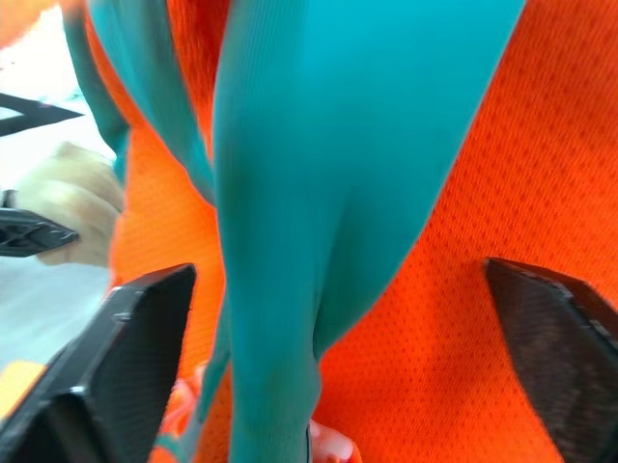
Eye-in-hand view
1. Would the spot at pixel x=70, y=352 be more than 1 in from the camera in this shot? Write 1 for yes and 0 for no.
1
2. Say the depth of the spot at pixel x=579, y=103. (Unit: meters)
0.085 m
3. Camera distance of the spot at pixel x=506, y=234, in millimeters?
98 mm
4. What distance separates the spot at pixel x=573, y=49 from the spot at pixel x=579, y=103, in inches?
0.5 in
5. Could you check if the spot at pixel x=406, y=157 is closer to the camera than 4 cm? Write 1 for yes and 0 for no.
0
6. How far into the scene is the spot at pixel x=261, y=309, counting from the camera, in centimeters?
8.3 cm
